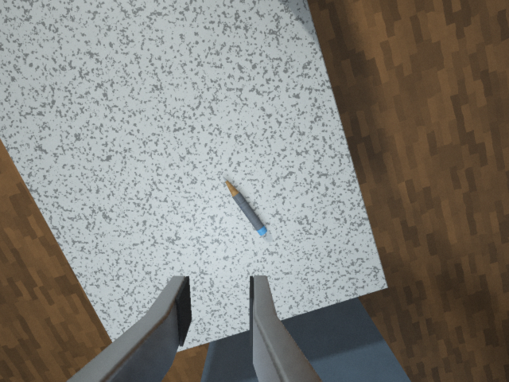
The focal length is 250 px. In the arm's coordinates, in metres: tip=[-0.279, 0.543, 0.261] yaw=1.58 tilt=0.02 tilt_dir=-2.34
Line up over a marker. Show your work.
Marker: pixel (246, 208)
Spot straight below the gripper: (247, 178)
Offset right in the image ≈ -0.001 m
Offset up in the image ≈ -0.047 m
Image right, in the arm's axes = (cos(yaw), sin(yaw)) = (cos(1.58), sin(1.58)) = (-0.009, 1.000)
Image up, in the arm's axes = (-sin(yaw), cos(yaw)) = (-1.000, -0.009)
Move = offset right * image right + offset up * image up = -0.001 * (-0.009, 1.000) + (-0.047) * (-1.000, -0.009) = (0.047, -0.001) m
Target = tip + move = (-0.279, 0.543) + (0.047, -0.001) = (-0.232, 0.542) m
Length of the move = sqrt(0.047^2 + (-0.001)^2) = 0.047 m
Lined up before the move (within 0.02 m)? 0.047 >= 0.02, so no
